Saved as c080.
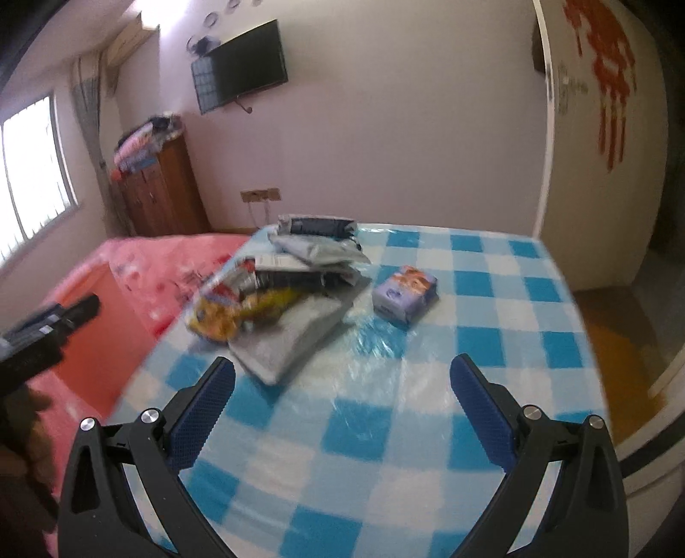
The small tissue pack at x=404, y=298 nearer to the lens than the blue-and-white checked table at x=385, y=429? No
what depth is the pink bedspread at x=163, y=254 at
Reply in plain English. I'd estimate 81.3 cm.
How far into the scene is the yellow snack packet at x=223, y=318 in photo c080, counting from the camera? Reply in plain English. The depth is 30.6 cm.
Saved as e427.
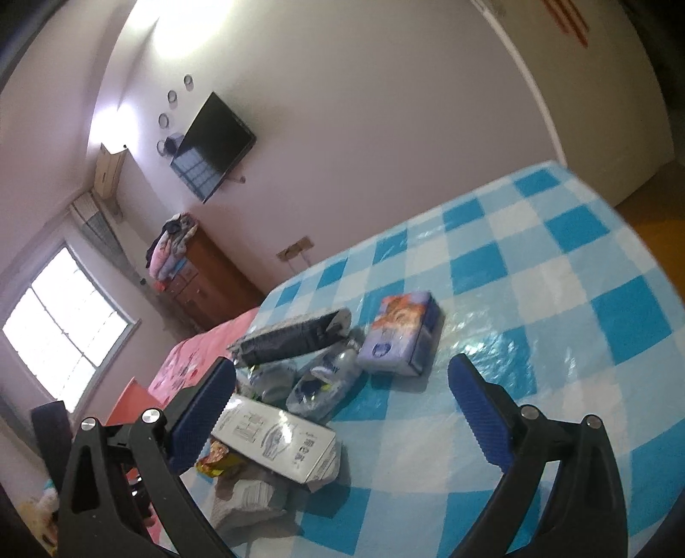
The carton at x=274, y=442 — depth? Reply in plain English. Approximately 17.7 cm.
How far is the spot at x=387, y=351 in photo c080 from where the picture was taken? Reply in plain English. Maybe 28.1 cm.
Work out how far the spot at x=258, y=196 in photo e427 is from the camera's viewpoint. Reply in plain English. 158.9 cm from the camera.
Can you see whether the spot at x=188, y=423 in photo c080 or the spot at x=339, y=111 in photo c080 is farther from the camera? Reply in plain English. That would be the spot at x=339, y=111 in photo c080.
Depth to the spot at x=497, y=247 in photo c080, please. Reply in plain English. Roughly 40.5 cm from the viewpoint.
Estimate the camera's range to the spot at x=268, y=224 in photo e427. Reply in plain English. 173.9 cm from the camera.
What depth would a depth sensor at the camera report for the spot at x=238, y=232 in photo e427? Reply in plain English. About 186.9 cm.
